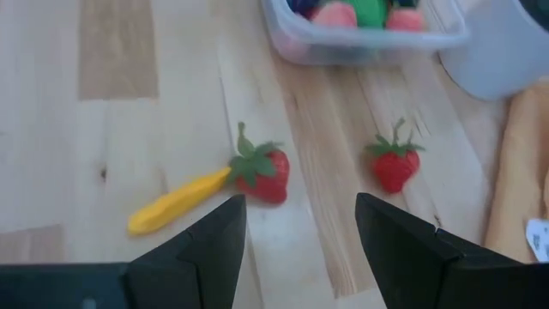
depth of the yellow cloth seen at (523,166)	25.0 cm.
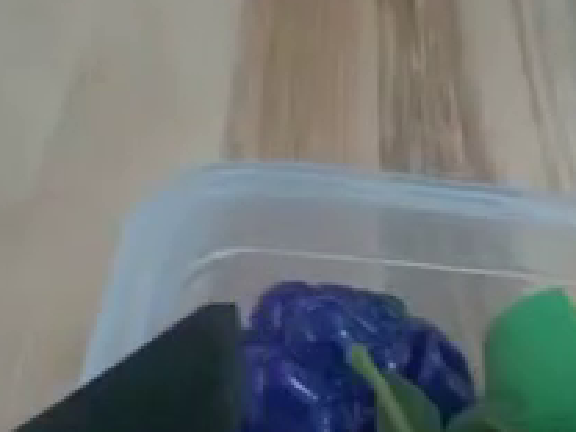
depth of point (1,29)	26.5 cm.
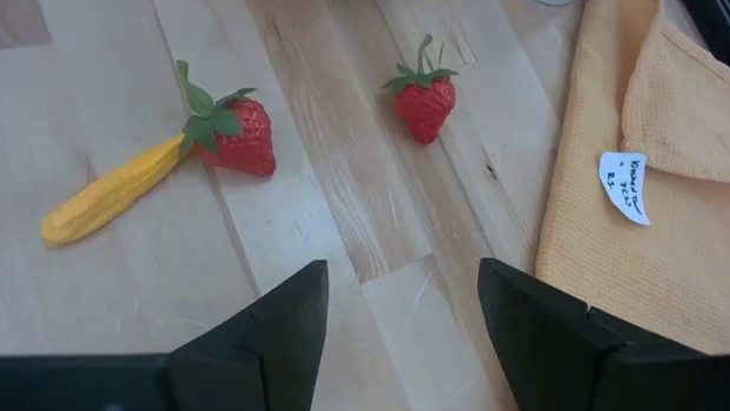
depth of the mustard cloth seen at (661,172)	25.9 cm.
